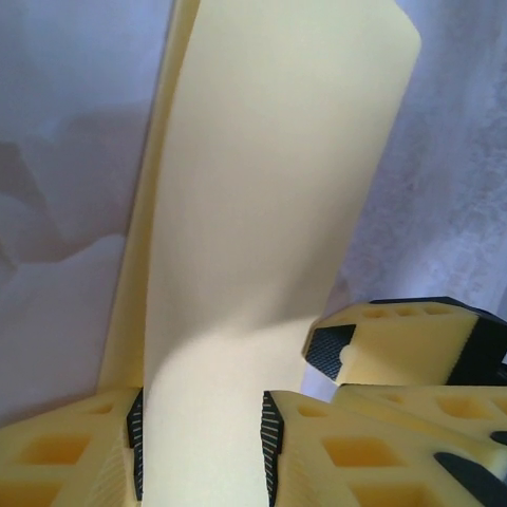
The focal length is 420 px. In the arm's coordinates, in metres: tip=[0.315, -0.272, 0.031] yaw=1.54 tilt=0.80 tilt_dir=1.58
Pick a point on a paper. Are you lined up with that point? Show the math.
Paper: at (274, 190)
Going straight down, the gripper lands at: (161, 375)
Gap right in the image ≈ 0.039 m
Gap up in the image ≈ 0.040 m
Image right, in the arm's axes = (cos(yaw), sin(yaw)) = (cos(1.54), sin(1.54)) = (0.031, 1.000)
Image up, in the arm's axes = (-sin(yaw), cos(yaw)) = (-1.000, 0.031)
Move = gap right × image right + gap up × image up = 0.039 × (0.031, 1.000) + 0.040 × (-1.000, 0.031) = (-0.039, 0.040) m
Target = tip + move = (0.315, -0.272) + (-0.039, 0.040) = (0.276, -0.232) m
Distance to move = √((-0.039)² + 0.040²) = 0.056 m
Lined up (within 0.02 m)? 0.056 ≥ 0.02, so no
